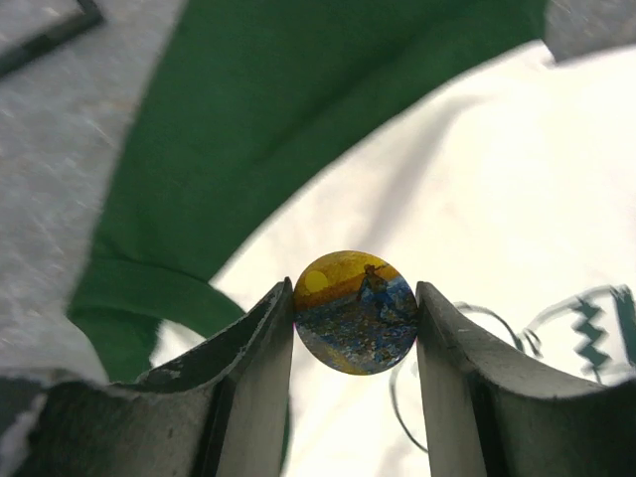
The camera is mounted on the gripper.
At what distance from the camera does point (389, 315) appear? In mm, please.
132 millimeters
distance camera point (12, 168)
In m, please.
0.236 meters
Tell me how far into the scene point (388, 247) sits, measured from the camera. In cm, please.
25.6 centimeters
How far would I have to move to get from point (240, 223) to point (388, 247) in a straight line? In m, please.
0.087 meters
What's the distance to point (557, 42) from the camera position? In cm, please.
26.8 centimeters
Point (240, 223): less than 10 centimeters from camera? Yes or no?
No
